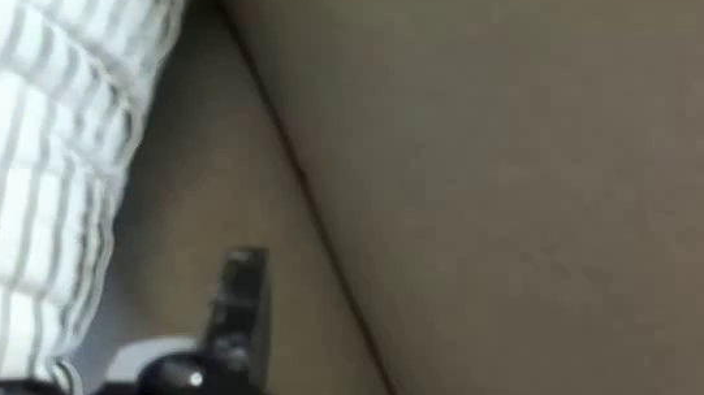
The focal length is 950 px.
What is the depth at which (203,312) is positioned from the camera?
1.708 feet

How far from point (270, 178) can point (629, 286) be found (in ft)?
0.812

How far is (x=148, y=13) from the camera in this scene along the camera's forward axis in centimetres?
43.3

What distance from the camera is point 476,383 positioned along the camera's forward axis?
475 mm

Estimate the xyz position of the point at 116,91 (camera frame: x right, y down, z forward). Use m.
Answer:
(-0.102, -0.046, 0.411)

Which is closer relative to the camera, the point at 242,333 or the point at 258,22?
the point at 242,333

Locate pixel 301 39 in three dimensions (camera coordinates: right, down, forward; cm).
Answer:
(-2.8, -8.7, 52.5)

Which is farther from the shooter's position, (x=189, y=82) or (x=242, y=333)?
(x=189, y=82)

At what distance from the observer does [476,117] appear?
0.436m

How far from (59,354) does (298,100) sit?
232 millimetres

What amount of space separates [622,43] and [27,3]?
0.237 metres

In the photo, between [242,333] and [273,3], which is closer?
[242,333]

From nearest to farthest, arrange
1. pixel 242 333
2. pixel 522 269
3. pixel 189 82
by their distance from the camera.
1. pixel 242 333
2. pixel 522 269
3. pixel 189 82

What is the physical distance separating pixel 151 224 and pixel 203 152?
2.29 inches

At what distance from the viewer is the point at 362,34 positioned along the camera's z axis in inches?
19.04

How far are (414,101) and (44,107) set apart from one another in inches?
6.92

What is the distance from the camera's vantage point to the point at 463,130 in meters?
0.443

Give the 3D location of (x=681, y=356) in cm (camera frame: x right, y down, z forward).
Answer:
(13.0, 6.3, 38.2)

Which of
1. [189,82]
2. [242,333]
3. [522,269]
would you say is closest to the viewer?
[242,333]

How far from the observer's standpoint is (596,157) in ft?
1.290

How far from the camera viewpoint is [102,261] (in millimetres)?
393

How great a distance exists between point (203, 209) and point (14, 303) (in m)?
0.208

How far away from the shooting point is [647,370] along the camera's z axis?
395mm
